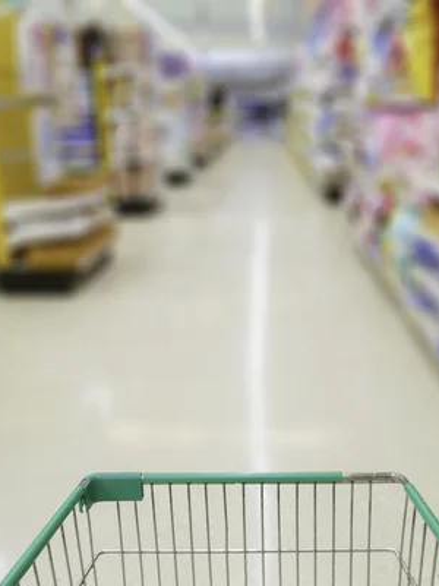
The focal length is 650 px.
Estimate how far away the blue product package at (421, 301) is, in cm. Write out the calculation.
Edges: (411, 289), (436, 312)
True span ≈ 20.0 cm
Span in the image = √((436 - 411)² + (312 - 289)²) = 34 px
Depth = focal length × true span / span in the image = 650 × 20.0 / 34 = 382.4 cm
